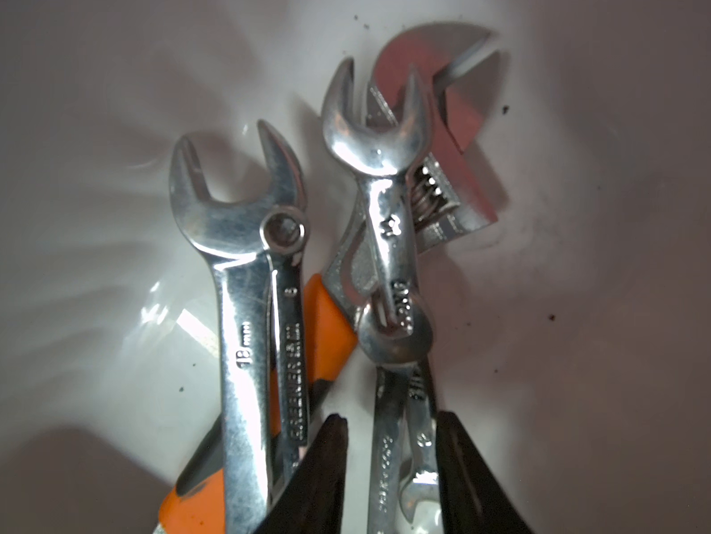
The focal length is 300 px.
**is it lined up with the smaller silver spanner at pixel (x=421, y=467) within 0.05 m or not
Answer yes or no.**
Yes.

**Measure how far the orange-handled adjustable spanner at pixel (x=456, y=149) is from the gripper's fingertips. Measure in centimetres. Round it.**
9 cm.

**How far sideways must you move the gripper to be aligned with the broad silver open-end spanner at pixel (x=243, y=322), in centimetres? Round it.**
4 cm left.

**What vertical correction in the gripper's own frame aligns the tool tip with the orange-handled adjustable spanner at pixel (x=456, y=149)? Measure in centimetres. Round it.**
8 cm up.

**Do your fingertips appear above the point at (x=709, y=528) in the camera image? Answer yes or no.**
Yes.

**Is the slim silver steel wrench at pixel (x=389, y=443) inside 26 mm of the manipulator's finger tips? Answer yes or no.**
Yes.

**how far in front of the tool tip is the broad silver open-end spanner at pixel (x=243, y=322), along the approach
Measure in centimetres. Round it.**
1 cm.

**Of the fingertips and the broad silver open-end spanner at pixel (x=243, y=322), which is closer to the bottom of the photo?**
The fingertips.

